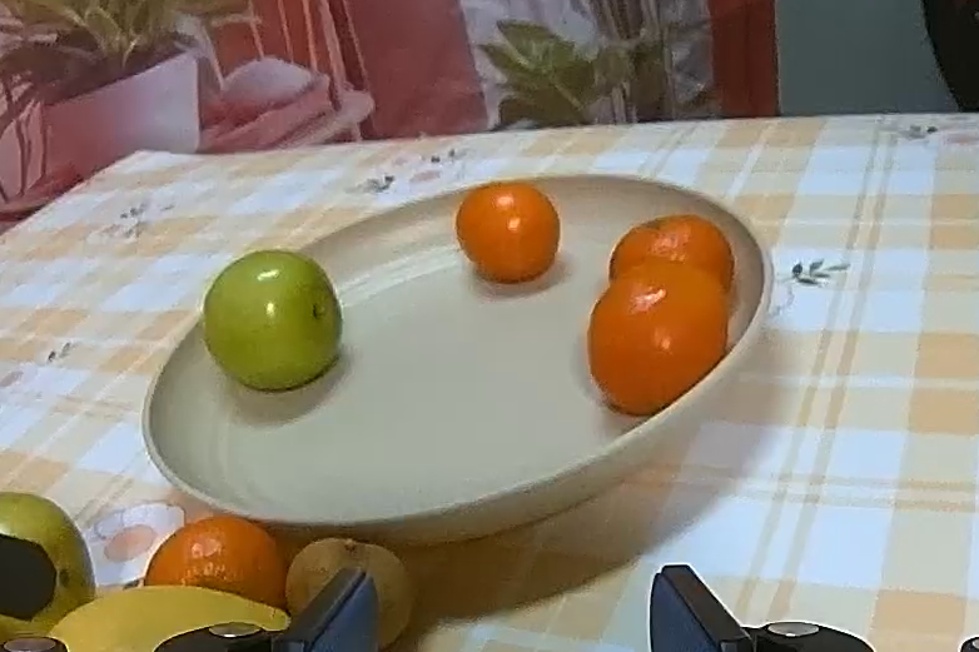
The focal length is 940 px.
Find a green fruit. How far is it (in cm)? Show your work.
Location: (273, 309)
Endpoints: (272, 250), (272, 391)
Span in pixels = 391 - 250 = 141 px
Physical span: about 4.5 cm
Depth = focal length * physical span / span in pixels = 940 * 4.5 / 141 = 30.0 cm
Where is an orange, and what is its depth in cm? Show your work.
Location: (662, 314)
Endpoints: (587, 338), (726, 338)
Span in pixels = 726 - 587 = 139 px
Physical span: about 3.7 cm
Depth = focal length * physical span / span in pixels = 940 * 3.7 / 139 = 25.0 cm
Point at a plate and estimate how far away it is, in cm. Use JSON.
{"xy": [461, 417], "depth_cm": 27.2}
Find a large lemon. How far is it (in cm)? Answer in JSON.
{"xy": [119, 626], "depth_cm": 14.2}
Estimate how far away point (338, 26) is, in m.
0.796
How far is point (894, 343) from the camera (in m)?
0.257
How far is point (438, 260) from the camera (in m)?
0.359
